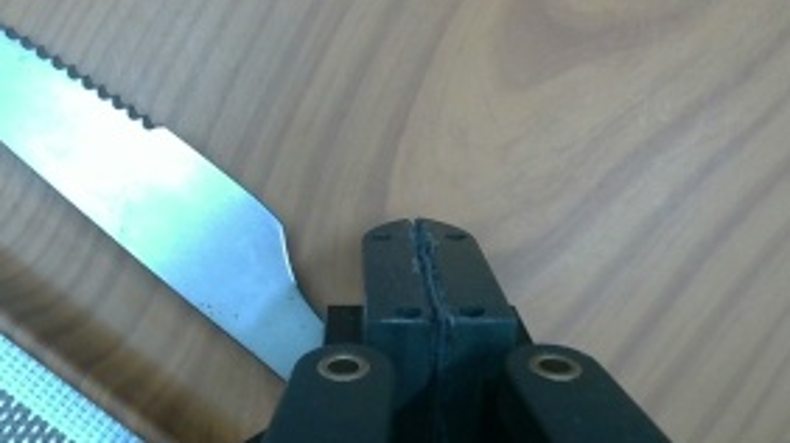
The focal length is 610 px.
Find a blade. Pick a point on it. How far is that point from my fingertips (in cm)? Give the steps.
Where the fingertips would meet: pixel (424, 308), depth ≈ 11.2 cm
Blade: pixel (161, 200), depth ≈ 10.7 cm
Ahead = object depth − fingertip depth = 10.7 − 11.2 = -0.5 cm
Right of the fingertips ≈ -4.7 cm
Down from the fingertips ≈ -1.9 cm
Total distance = √(ahead² + right² + down²) = √((-0.5)² + (-4.7)² + (-1.9)²) = 5.1 cm
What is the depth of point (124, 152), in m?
0.107
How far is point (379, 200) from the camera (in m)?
0.112
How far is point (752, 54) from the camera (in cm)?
12.0
